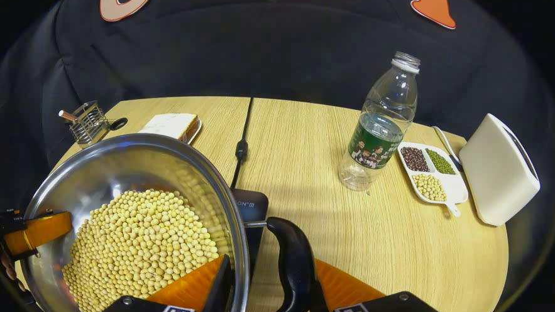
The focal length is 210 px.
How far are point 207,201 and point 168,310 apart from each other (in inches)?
4.35

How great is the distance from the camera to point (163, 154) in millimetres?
159

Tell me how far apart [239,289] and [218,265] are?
0.112 ft

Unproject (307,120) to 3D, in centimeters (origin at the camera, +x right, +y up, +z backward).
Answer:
(8.3, 11.2, -54.7)

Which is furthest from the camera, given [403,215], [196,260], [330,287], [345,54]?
[345,54]

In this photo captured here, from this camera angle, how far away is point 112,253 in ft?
0.417

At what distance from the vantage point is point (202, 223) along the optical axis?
174 mm

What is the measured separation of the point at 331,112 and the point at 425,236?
1.528 feet

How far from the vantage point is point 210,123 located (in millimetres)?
513

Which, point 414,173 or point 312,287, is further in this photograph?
point 414,173

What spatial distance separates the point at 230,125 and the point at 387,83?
1.288 feet

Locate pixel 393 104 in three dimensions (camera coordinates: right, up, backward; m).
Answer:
(0.158, 0.082, -0.233)

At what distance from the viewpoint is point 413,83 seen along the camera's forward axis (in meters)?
0.208

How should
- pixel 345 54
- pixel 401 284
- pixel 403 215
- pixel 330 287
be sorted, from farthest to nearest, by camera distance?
pixel 345 54, pixel 403 215, pixel 401 284, pixel 330 287

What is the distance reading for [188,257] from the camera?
0.147 meters

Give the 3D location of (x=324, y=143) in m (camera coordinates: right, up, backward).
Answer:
(0.116, 0.036, -0.484)

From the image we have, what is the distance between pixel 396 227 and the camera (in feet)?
1.002

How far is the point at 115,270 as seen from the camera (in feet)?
0.377

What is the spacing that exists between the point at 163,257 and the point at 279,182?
0.263 metres

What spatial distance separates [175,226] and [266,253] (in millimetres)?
163

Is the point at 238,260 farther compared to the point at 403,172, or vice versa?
the point at 403,172

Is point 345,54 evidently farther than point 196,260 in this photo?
Yes

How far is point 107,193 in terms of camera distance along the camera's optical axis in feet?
0.557
